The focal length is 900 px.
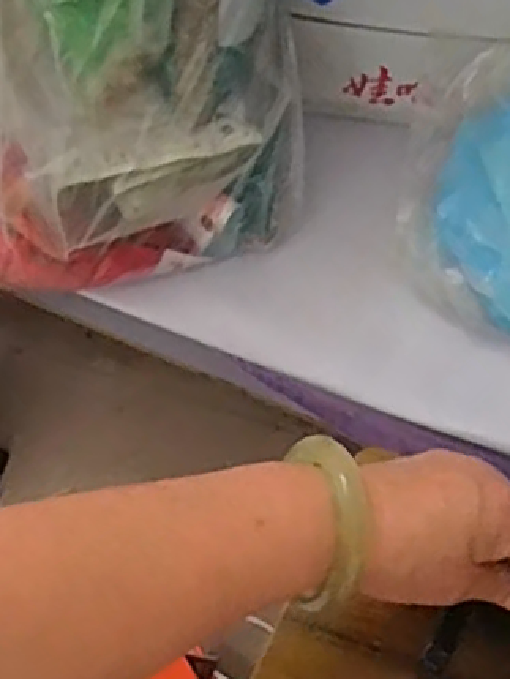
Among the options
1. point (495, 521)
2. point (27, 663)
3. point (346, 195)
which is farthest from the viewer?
point (346, 195)

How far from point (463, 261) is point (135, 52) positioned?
0.28 metres

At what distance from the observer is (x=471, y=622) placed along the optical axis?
0.42 m

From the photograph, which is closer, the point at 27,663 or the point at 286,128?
the point at 27,663

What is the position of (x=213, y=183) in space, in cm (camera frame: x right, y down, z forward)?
(-3.1, -12.0, 71.8)

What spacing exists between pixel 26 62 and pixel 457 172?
33.9 cm

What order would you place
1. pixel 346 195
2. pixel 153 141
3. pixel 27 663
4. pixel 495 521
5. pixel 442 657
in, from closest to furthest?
pixel 27 663 < pixel 495 521 < pixel 442 657 < pixel 153 141 < pixel 346 195

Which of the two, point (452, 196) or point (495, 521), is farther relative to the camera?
point (452, 196)

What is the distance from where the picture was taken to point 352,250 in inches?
30.24

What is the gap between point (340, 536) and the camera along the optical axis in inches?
13.43

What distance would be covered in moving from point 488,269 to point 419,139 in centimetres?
16.3

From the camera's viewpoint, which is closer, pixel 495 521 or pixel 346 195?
pixel 495 521

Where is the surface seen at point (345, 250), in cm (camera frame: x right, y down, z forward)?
(7.7, -7.4, 77.0)

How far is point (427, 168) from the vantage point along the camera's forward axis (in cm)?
77.9

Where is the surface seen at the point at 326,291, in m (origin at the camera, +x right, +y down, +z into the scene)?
(0.061, -0.040, 0.773)

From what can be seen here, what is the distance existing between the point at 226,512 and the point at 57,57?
0.43 metres

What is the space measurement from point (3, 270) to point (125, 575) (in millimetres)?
493

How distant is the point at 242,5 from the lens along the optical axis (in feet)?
2.15

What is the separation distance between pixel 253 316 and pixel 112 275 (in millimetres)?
124

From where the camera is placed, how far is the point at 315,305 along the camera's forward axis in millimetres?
773

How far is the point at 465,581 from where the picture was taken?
366mm

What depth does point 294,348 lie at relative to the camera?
775 mm

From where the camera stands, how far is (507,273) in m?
0.68
